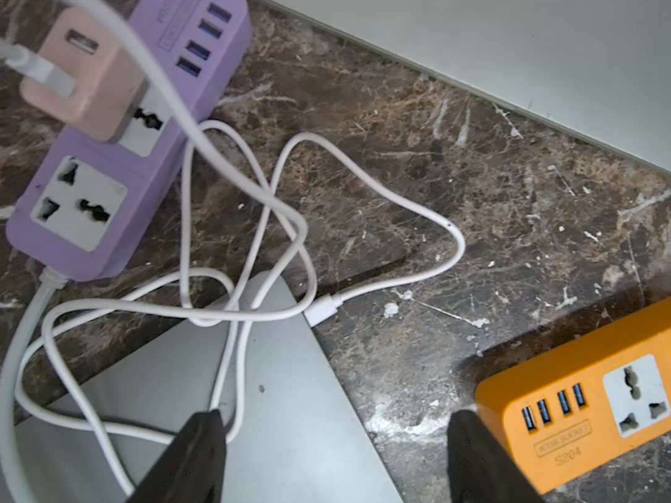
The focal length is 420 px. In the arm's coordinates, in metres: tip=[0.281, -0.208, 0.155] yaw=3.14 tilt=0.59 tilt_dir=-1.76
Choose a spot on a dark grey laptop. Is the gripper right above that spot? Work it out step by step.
Dark grey laptop: at (289, 471)
Spot straight below the gripper: (301, 326)
Error right in the image ≈ -0.006 m
Error up in the image ≈ -0.071 m
Image right, in the arm's axes = (cos(yaw), sin(yaw)) = (cos(3.14), sin(3.14)) = (-1.000, 0.002)
Image up, in the arm's axes = (-sin(yaw), cos(yaw)) = (-0.002, -1.000)
Move = error right * image right + error up * image up = -0.006 * (-1.000, 0.002) + (-0.071) * (-0.002, -1.000) = (0.006, 0.071) m
Target = tip + move = (0.281, -0.208) + (0.006, 0.071) = (0.287, -0.137) m
Length of the move = sqrt(0.006^2 + 0.071^2) = 0.071 m
Lined up (within 0.02 m)? 0.071 >= 0.02, so no
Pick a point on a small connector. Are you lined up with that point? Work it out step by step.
Small connector: at (324, 307)
Spot straight below the gripper: (301, 326)
Error right in the image ≈ 0.014 m
Error up in the image ≈ 0.009 m
Image right, in the arm's axes = (cos(yaw), sin(yaw)) = (cos(3.14), sin(3.14)) = (-1.000, 0.002)
Image up, in the arm's axes = (-sin(yaw), cos(yaw)) = (-0.002, -1.000)
Move = error right * image right + error up * image up = 0.014 * (-1.000, 0.002) + 0.009 * (-0.002, -1.000) = (-0.014, -0.009) m
Target = tip + move = (0.281, -0.208) + (-0.014, -0.009) = (0.267, -0.217) m
Length of the move = sqrt((-0.014)^2 + (-0.009)^2) = 0.017 m
Lined up (within 0.02 m)? 0.017 < 0.02, so yes
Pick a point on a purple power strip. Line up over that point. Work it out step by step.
Purple power strip: at (170, 21)
Spot straight below the gripper: (301, 326)
Error right in the image ≈ -0.068 m
Error up in the image ≈ 0.148 m
Image right, in the arm's axes = (cos(yaw), sin(yaw)) = (cos(3.14), sin(3.14)) = (-1.000, 0.002)
Image up, in the arm's axes = (-sin(yaw), cos(yaw)) = (-0.002, -1.000)
Move = error right * image right + error up * image up = -0.068 * (-1.000, 0.002) + 0.148 * (-0.002, -1.000) = (0.068, -0.148) m
Target = tip + move = (0.281, -0.208) + (0.068, -0.148) = (0.349, -0.356) m
Length of the move = sqrt(0.068^2 + (-0.148)^2) = 0.163 m
Lined up already (within 0.02 m)? 0.163 >= 0.02, so no
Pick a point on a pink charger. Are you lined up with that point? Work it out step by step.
Pink charger: at (83, 77)
Spot straight below the gripper: (301, 326)
Error right in the image ≈ -0.088 m
Error up in the image ≈ 0.102 m
Image right, in the arm's axes = (cos(yaw), sin(yaw)) = (cos(3.14), sin(3.14)) = (-1.000, 0.002)
Image up, in the arm's axes = (-sin(yaw), cos(yaw)) = (-0.002, -1.000)
Move = error right * image right + error up * image up = -0.088 * (-1.000, 0.002) + 0.102 * (-0.002, -1.000) = (0.088, -0.102) m
Target = tip + move = (0.281, -0.208) + (0.088, -0.102) = (0.369, -0.310) m
Length of the move = sqrt(0.088^2 + (-0.102)^2) = 0.135 m
Lined up (within 0.02 m)? 0.135 >= 0.02, so no
